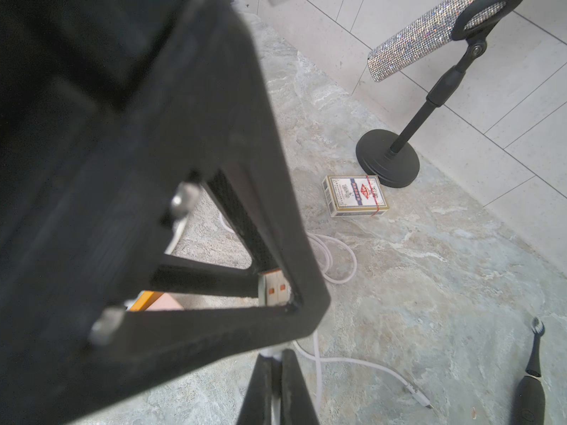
<question>Does the spot at pixel (494, 366) or the spot at pixel (526, 227) sit farther from the camera?</question>
<answer>The spot at pixel (526, 227)</answer>
<question>Which is the far one, the spot at pixel (320, 215) or the spot at pixel (467, 136)?</question>
<answer>The spot at pixel (467, 136)</answer>
<question>What's the depth of the spot at pixel (550, 45) in this frame in cm?</question>
<answer>Approximately 32.2 centimeters</answer>
<question>Estimate the distance between the camera and the spot at pixel (499, 196). Answer in cm.</question>
<answer>Approximately 43.1 centimeters</answer>
<question>How far away from the viewer does the spot at pixel (534, 303) sit in cm?</question>
<answer>Approximately 37.3 centimeters</answer>
